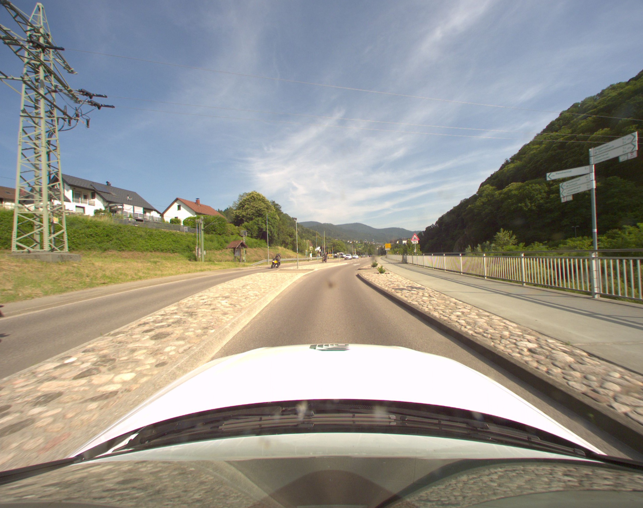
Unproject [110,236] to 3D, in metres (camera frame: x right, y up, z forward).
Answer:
(-28.51, 2.09, 31.79)

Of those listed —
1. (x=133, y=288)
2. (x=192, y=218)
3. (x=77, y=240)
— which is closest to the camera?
(x=133, y=288)

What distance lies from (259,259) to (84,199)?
33.9m

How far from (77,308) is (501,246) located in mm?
92846

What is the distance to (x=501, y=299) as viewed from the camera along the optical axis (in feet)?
20.9

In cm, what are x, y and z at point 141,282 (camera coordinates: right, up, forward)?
(-1101, -179, 1436)

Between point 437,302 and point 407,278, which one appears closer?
point 437,302

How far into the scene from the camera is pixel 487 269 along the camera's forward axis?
10680mm

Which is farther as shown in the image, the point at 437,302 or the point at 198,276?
the point at 198,276

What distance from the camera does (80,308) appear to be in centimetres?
727

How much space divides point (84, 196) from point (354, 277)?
185 ft

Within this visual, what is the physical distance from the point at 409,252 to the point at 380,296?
2399 cm

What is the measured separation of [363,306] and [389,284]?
435 centimetres

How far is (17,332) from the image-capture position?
453 cm

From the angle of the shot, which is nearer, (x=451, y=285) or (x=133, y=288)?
(x=451, y=285)

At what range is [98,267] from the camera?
14237mm

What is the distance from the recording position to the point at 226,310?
18.3 ft

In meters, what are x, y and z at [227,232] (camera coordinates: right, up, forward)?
(-23.15, 4.72, 56.37)

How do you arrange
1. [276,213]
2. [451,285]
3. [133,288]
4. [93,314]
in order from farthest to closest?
[276,213] → [133,288] → [451,285] → [93,314]

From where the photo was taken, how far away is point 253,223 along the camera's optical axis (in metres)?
73.3

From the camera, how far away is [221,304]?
20.4ft

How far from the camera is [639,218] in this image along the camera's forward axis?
241 ft

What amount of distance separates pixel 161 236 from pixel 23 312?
4258 cm
